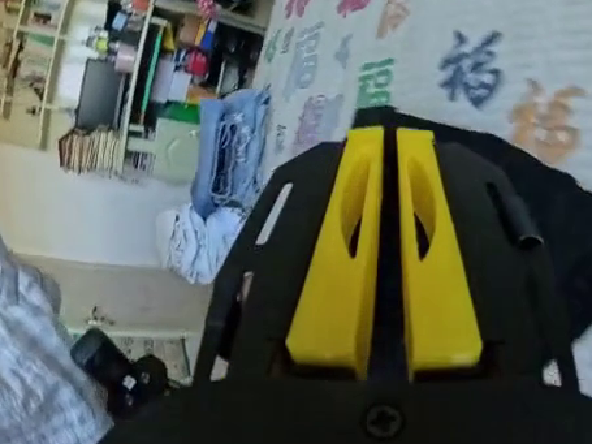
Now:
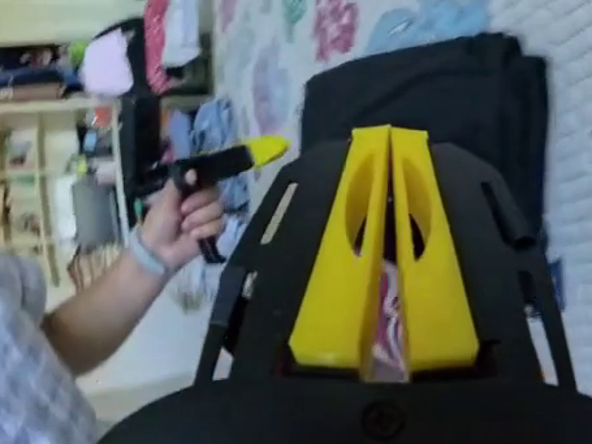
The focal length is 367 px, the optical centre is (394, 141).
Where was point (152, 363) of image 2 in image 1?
[111, 245]
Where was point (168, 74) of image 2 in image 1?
[216, 1]
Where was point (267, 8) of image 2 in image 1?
[344, 61]
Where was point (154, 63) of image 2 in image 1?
out of view
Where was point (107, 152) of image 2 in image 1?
[132, 40]
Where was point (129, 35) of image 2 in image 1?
out of view
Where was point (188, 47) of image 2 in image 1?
out of view
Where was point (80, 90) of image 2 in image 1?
out of view
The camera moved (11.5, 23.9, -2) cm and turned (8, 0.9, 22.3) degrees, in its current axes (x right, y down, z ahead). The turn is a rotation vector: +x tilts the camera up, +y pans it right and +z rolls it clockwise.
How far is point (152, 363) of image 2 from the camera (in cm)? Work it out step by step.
Same point in image 1: (111, 245)
Lens distortion: too large to triangulate
Depth by eye ~ 225.6 cm
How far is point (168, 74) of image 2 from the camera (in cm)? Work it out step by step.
Same point in image 1: (216, 1)
Lens distortion: too large to triangulate
Depth by eye ~ 157.0 cm
